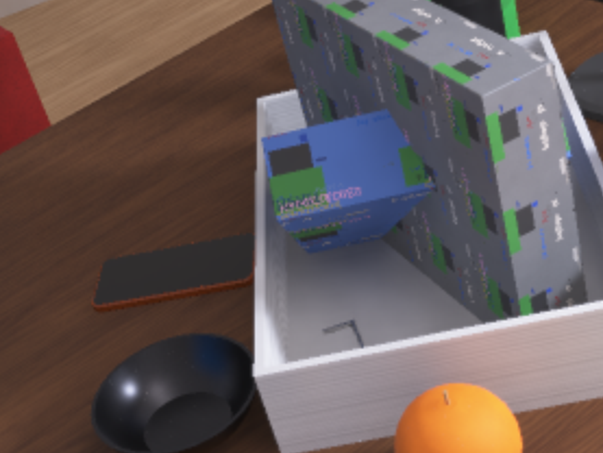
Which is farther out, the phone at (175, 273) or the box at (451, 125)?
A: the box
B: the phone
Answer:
B
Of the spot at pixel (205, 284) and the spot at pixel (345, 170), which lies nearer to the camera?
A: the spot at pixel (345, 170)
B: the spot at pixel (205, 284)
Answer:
A
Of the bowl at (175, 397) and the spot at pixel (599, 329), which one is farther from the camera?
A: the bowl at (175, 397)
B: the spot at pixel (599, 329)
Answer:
A
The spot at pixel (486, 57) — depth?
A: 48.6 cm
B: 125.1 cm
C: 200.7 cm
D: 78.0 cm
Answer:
D
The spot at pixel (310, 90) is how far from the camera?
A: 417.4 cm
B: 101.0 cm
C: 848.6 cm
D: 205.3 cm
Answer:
B
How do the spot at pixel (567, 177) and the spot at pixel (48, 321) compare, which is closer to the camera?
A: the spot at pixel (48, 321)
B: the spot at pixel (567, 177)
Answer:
B
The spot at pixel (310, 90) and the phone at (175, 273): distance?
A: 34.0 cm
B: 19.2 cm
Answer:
B
